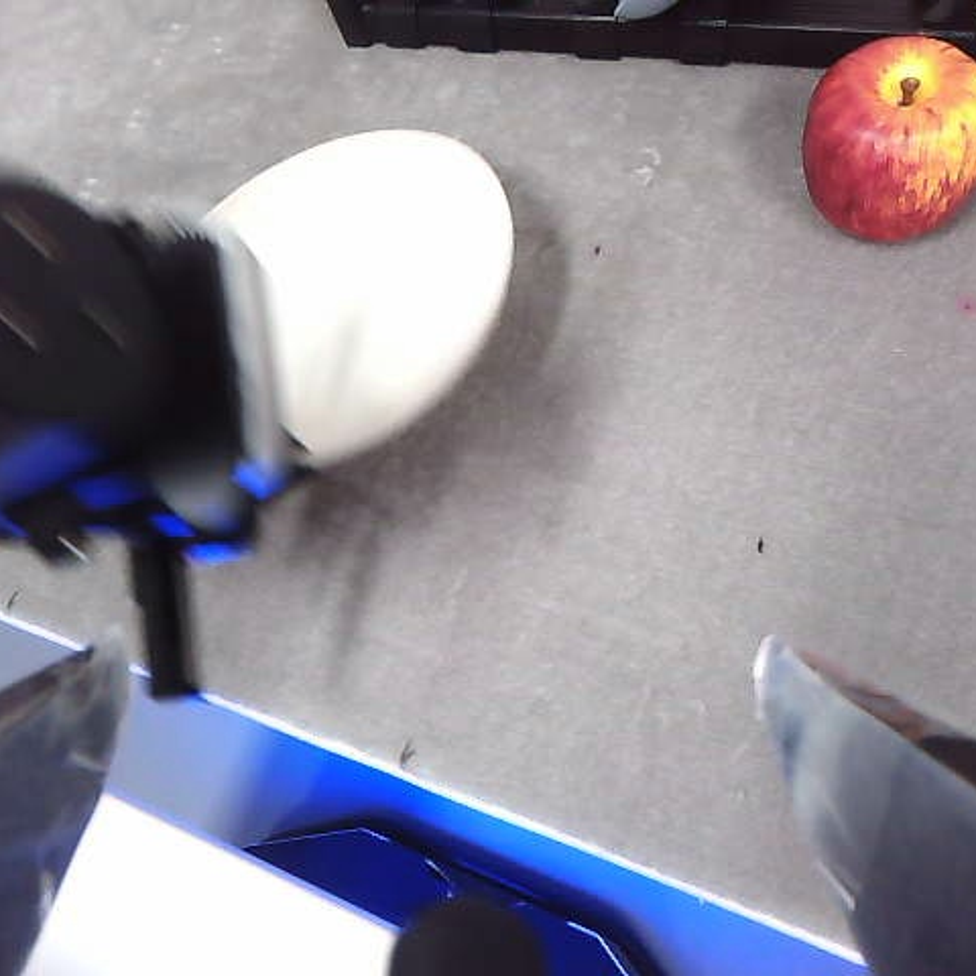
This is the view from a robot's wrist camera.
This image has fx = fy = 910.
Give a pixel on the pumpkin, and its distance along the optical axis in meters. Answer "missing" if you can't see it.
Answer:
missing
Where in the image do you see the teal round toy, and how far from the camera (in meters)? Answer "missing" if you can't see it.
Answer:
missing
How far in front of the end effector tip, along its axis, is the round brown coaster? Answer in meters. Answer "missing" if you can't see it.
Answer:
missing
distance from fingertips to the apple? Answer in meters. Answer "missing" if you can't see it.
Answer:
Roughly 0.309 metres.
